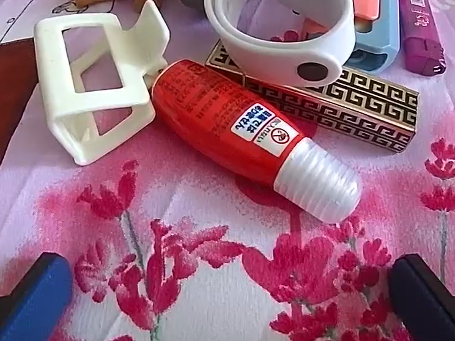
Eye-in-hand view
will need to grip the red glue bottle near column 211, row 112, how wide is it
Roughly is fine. Best guess: 2 cm.
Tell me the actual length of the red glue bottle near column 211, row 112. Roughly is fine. It measures roughly 8 cm.
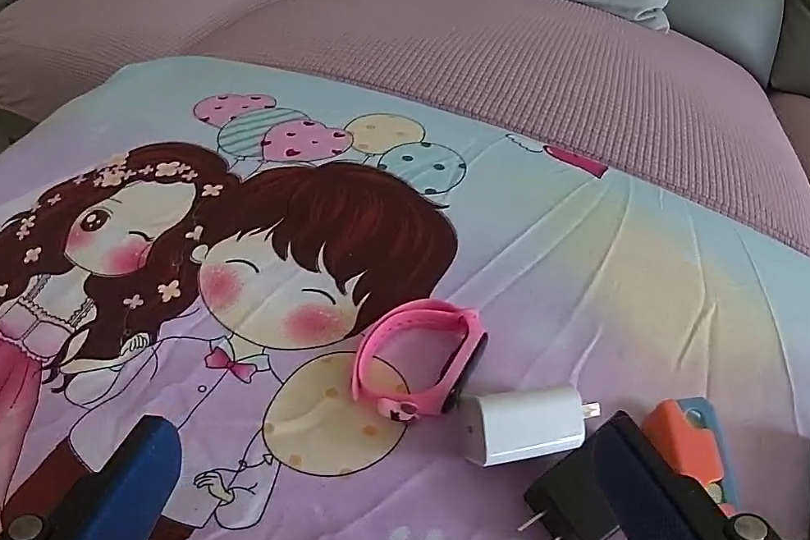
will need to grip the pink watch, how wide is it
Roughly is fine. Best guess: 5 cm.
